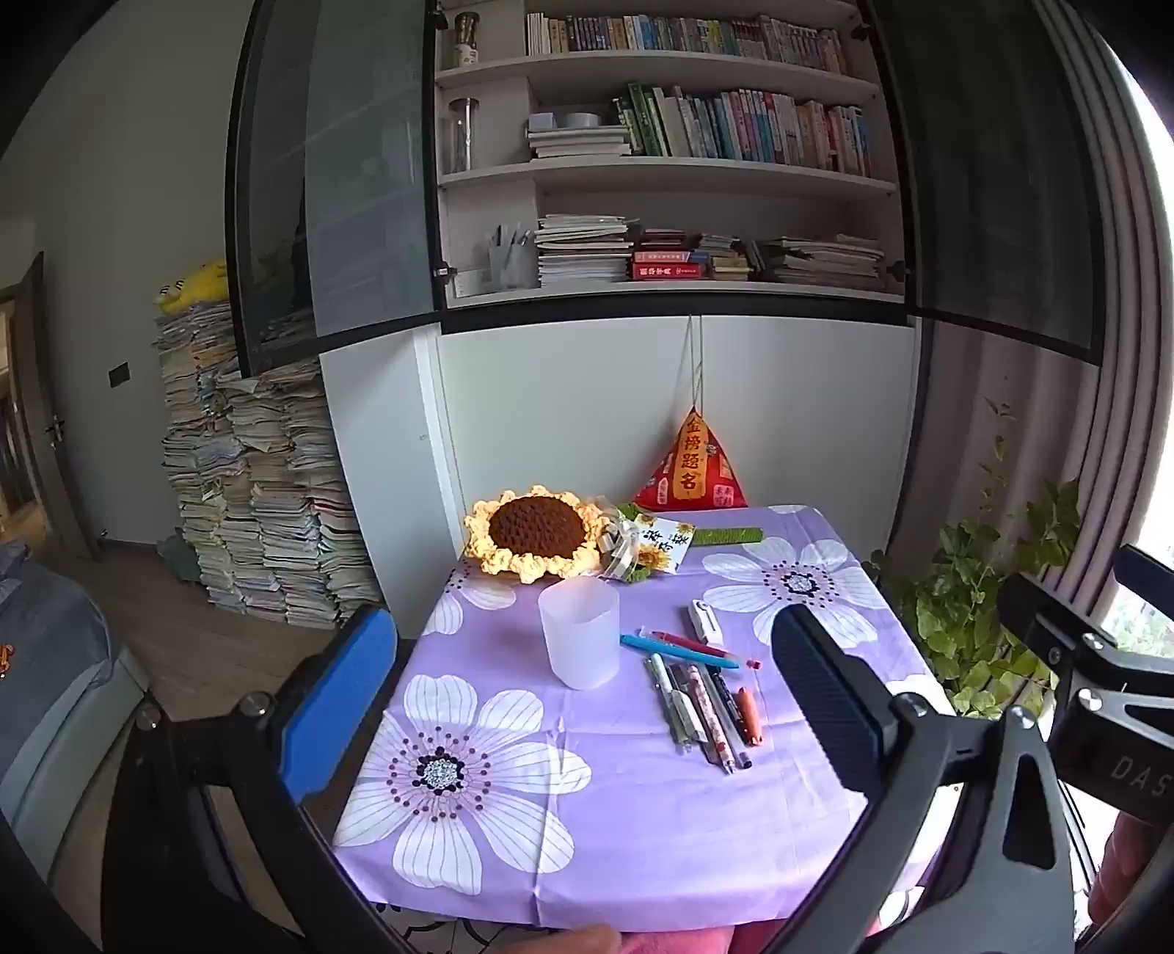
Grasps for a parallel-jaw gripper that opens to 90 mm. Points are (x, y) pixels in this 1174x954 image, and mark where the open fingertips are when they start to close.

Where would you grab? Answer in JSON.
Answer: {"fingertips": [[533, 638], [624, 636]]}

